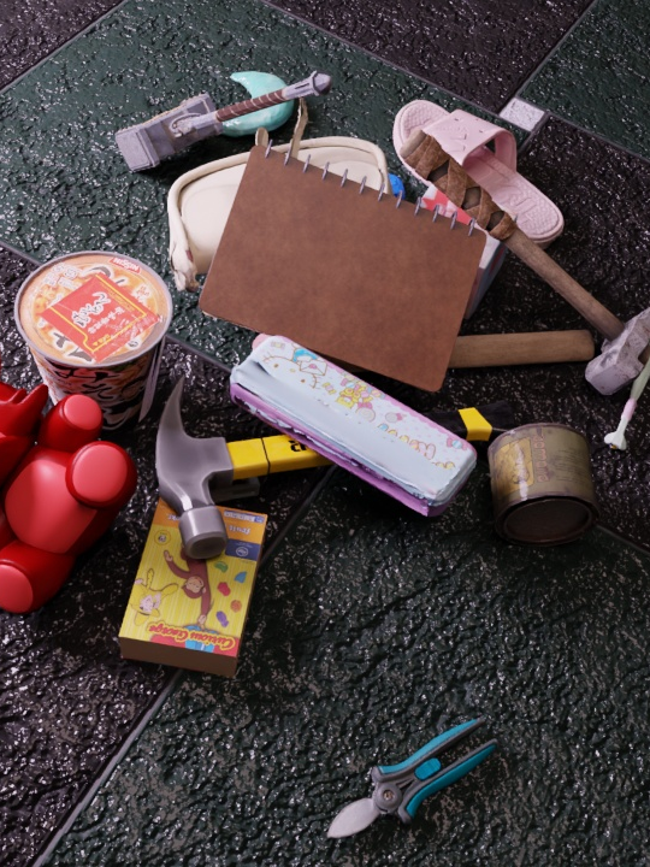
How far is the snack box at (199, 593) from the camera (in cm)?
88.0
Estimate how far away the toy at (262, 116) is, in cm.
122.4
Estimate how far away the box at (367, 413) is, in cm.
92.0
